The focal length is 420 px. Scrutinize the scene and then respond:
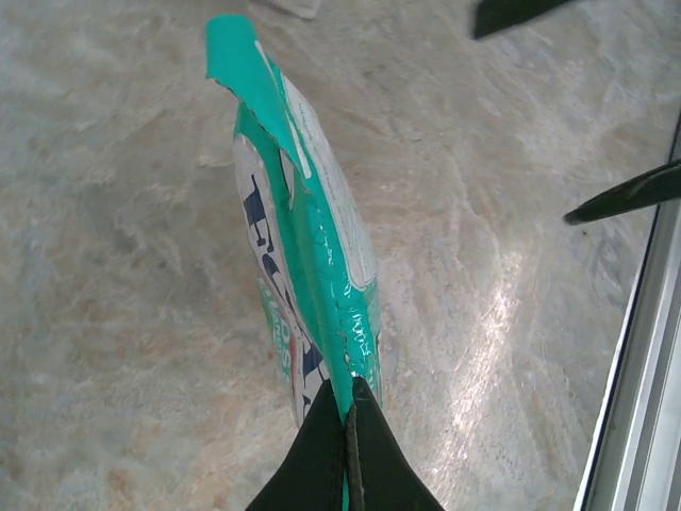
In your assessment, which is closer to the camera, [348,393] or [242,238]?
[348,393]

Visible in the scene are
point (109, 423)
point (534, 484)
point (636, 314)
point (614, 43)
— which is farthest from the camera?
point (614, 43)

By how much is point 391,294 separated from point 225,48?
22.9 centimetres

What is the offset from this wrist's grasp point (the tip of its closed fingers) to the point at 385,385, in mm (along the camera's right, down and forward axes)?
(30, 53, 183)

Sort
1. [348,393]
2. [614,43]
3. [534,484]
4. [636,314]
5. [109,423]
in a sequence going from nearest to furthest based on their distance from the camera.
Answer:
[348,393]
[109,423]
[534,484]
[636,314]
[614,43]

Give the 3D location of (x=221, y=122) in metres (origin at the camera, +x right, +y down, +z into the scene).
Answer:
(-0.085, -0.097, 0.301)

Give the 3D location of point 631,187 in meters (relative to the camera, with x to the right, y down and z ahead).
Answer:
(0.069, -0.016, 0.097)

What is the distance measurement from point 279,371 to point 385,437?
216 millimetres

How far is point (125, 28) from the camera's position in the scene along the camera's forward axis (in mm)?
307

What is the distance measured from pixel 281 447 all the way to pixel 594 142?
0.329m

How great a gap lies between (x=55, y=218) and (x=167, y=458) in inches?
6.79

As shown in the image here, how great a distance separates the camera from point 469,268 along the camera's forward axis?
0.984ft

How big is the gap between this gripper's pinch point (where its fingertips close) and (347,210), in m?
0.044

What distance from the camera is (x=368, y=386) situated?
87 mm

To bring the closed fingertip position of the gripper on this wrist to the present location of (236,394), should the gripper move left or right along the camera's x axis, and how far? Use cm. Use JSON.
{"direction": "left", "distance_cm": 6.7}

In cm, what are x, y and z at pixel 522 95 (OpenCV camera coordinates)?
(14.8, -13.0, 33.3)

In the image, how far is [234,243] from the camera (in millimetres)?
286

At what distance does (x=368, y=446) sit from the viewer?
2.51 inches

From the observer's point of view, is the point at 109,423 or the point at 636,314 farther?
the point at 636,314

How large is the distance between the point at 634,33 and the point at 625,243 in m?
0.190

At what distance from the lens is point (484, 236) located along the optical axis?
30.6 centimetres

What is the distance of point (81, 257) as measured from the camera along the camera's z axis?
27.3 centimetres

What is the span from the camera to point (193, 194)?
0.289 meters

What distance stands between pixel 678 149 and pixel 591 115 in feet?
0.256

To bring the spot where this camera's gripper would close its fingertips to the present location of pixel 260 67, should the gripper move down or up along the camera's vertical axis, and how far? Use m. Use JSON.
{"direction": "up", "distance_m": 0.070}

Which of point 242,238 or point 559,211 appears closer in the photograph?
point 242,238

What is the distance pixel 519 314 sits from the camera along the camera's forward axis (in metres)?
0.297
